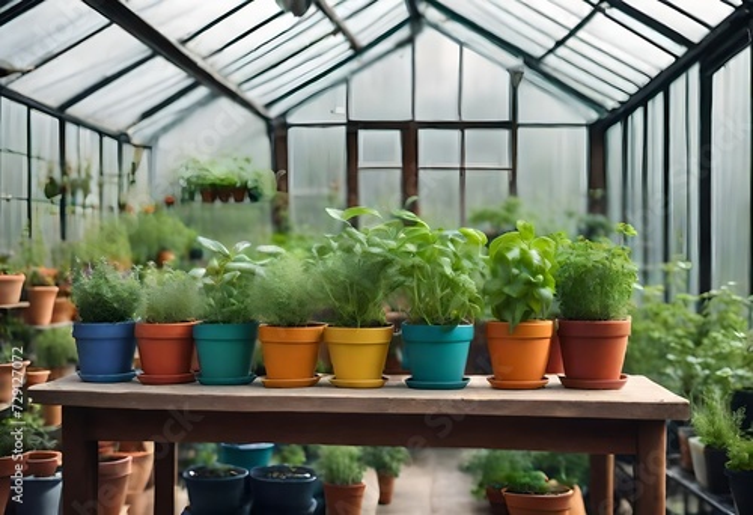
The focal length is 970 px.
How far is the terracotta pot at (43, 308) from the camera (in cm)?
472.3
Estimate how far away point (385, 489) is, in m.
5.50
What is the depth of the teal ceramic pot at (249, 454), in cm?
471.5
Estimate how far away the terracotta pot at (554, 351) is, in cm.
263.5
